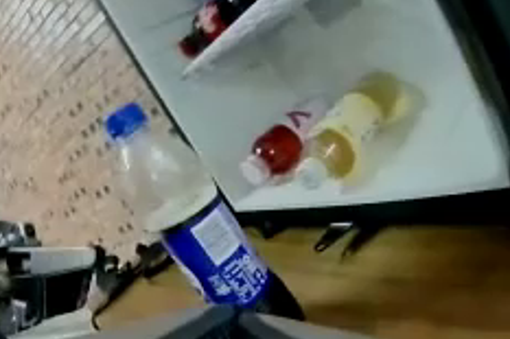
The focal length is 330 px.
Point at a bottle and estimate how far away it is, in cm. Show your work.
Pixel: (167, 186)
Endpoints: (164, 244), (223, 204)
Size in the image = sqrt((223 - 164)^2 + (244 - 204)^2) = 71 px
Actual size ≈ 5.2 cm
Distance from the camera = focal length * actual size / size in the image = 330 * 5.2 / 71 = 24.2 cm
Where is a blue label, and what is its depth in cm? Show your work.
Pixel: (211, 250)
Endpoints: (191, 278), (248, 241)
Size in the image = sqrt((248 - 191)^2 + (278 - 241)^2) = 68 px
Actual size ≈ 5.0 cm
Distance from the camera = focal length * actual size / size in the image = 330 * 5.0 / 68 = 24.3 cm
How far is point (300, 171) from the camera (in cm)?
32.9
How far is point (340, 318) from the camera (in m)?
0.26
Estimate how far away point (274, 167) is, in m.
0.46
